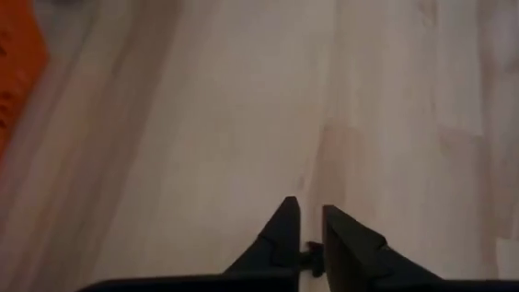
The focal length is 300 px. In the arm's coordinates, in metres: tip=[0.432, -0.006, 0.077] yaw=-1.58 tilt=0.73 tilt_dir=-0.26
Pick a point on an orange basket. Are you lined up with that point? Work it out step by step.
Orange basket: at (23, 50)
Spot straight below the gripper: (286, 243)
Offset right in the image ≈ -0.146 m
Offset up in the image ≈ 0.091 m
Image right, in the arm's axes = (cos(yaw), sin(yaw)) = (cos(-1.58), sin(-1.58)) = (-0.009, -1.000)
Image up, in the arm's axes = (-sin(yaw), cos(yaw)) = (1.000, -0.009)
Move = offset right × image right + offset up × image up = -0.146 × (-0.009, -1.000) + 0.091 × (1.000, -0.009) = (0.092, 0.145) m
Goal = tip + move = (0.432, -0.006) + (0.092, 0.145) = (0.524, 0.139) m
Length of the move = √(0.092² + 0.145²) = 0.172 m
Lined up (within 0.02 m)? 0.172 ≥ 0.02, so no
